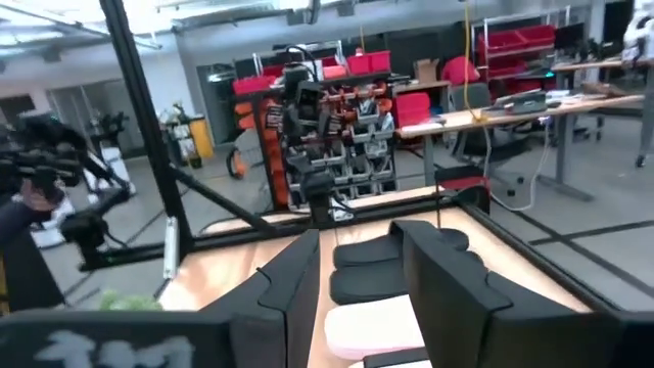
Need depth of the pink slide seen at 373,327 from the camera. Report lengths in m. Leave out the unit.

0.40

Who is nearer to the camera, point 589,134 or point 488,307?

point 488,307

Point 535,222 is how far from the camera? Report lengths in m. Leave out the unit.

2.30

What depth does the camera see point 321,25 at? Report lengths in m. Leave out the unit.

4.11

Say whether point 580,77 is located less than 7.7 metres from the camera that shot this. Reply YES or NO.

YES.

From the camera, how far is point 231,270? Report lengths in m. Leave out the unit.

0.74

How far away from the viewer does point 573,197 sit? Report lengths in m. Leave out the unit.

2.55

Report the point-to-point distance between point 231,270 and the pink slide seen at 373,327. Report lengths in m. Leave out the unit.

0.43

